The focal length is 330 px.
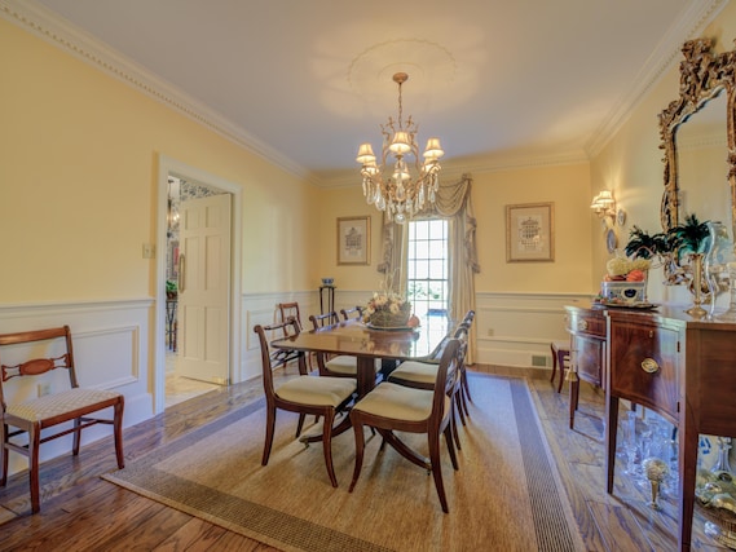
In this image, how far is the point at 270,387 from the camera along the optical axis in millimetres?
2083

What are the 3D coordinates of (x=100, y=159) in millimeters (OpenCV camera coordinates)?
(-1969, -853, 2347)

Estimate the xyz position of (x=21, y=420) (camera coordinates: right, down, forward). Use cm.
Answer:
(-185, 77, 168)

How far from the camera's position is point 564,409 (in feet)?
10.2

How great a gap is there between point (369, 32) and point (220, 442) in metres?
3.03

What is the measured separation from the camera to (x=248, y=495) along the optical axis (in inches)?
70.6

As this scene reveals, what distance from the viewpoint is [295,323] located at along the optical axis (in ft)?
9.33

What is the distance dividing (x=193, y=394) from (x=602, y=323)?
3591mm

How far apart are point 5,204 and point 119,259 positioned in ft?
2.35

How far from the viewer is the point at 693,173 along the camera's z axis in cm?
229

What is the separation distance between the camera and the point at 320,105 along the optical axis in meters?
3.16

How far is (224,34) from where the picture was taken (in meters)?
2.21

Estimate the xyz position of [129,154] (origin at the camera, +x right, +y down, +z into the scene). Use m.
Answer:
(-1.90, -0.97, 2.56)

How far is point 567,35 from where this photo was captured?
92.0 inches

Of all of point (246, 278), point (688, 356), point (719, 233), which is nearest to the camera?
point (688, 356)

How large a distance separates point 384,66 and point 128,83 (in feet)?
6.62

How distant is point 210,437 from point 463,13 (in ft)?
11.0

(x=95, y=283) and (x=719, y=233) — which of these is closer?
(x=719, y=233)

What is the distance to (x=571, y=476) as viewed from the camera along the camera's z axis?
2.08m

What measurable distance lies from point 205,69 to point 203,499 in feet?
9.82

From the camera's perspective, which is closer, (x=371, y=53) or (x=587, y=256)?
(x=371, y=53)

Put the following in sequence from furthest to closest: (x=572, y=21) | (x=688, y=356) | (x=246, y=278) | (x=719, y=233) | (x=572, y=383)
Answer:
(x=246, y=278) → (x=572, y=383) → (x=572, y=21) → (x=719, y=233) → (x=688, y=356)

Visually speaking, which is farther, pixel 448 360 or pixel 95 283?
pixel 95 283
